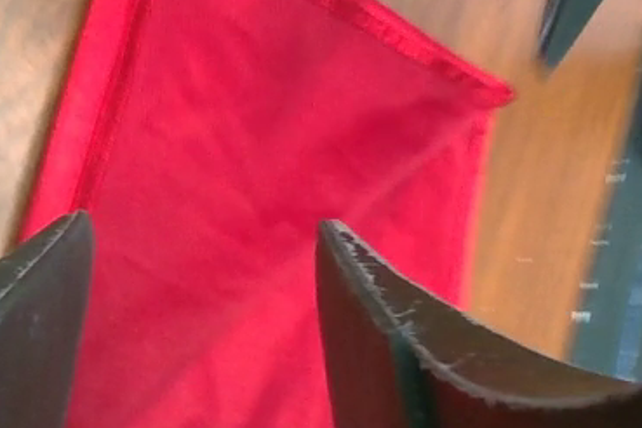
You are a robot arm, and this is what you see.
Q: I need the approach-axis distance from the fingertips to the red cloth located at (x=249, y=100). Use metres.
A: 0.110
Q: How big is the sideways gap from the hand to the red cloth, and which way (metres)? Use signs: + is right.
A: 0.013
